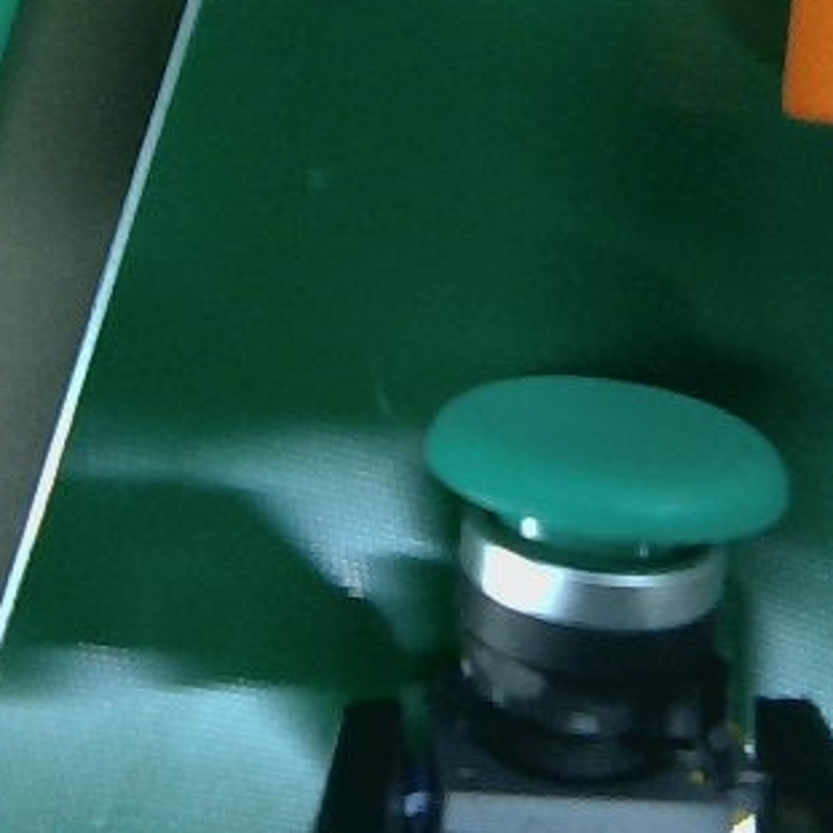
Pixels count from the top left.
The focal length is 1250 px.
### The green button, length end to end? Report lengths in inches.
Looks like 1.5 in.

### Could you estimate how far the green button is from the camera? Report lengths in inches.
Close to 5.0 in.

